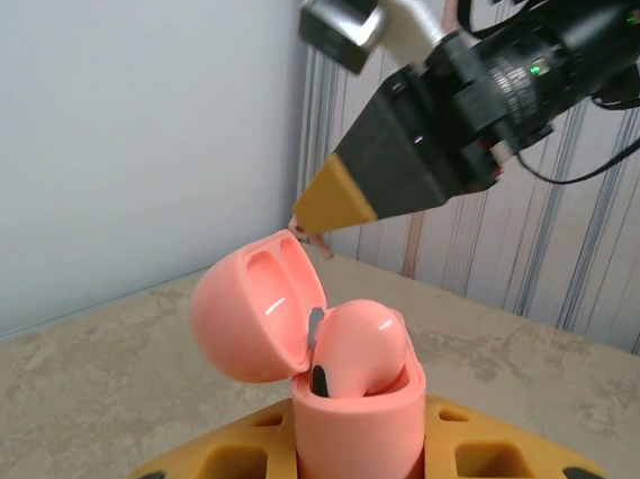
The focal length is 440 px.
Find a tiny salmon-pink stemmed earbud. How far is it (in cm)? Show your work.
Position in the image: (361, 340)
Edge pixels: (316, 345), (406, 355)
Apparent size = √((406 - 316)² + (355 - 345)²) = 91 px
Physical size ≈ 1.5 cm
Distance from the camera = focal length · physical size / apparent size = 440 · 1.5 / 91 = 7.3 cm
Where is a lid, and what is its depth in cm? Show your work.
Position in the image: (255, 298)
Edge pixels: (231, 255), (288, 377)
Apparent size = √((288 - 231)² + (377 - 255)²) = 135 px
Physical size ≈ 2.1 cm
Distance from the camera = focal length · physical size / apparent size = 440 · 2.1 / 135 = 6.8 cm
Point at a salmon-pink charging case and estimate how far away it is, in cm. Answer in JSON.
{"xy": [358, 444], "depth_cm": 6.0}
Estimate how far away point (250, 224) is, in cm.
92.8
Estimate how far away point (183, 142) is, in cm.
72.8
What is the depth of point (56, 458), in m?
0.359
